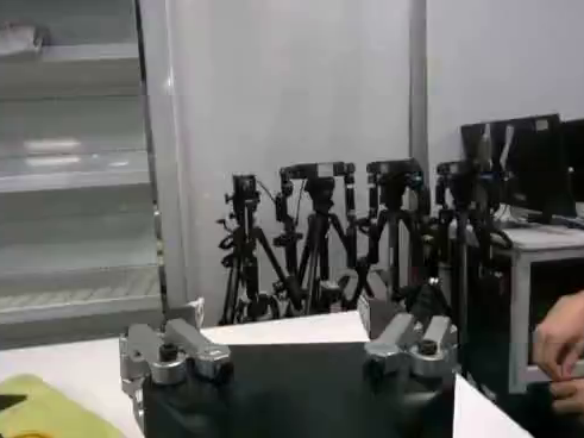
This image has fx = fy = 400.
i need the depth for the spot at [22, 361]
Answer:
62.6 cm
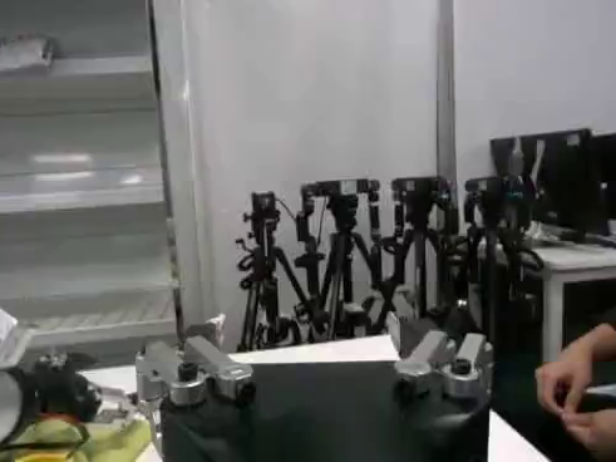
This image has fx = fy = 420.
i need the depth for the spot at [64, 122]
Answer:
142.9 cm
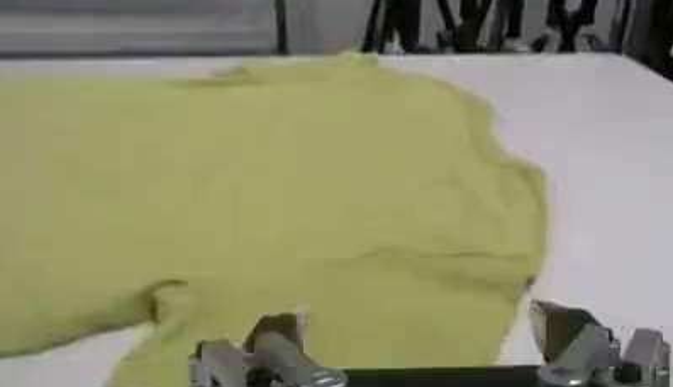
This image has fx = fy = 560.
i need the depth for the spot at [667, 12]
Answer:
110.3 cm
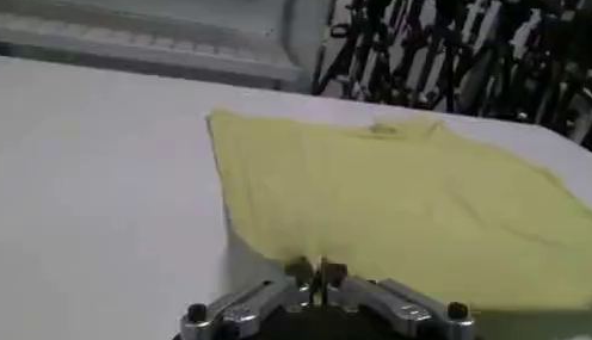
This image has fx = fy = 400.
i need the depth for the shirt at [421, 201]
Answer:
44.9 cm
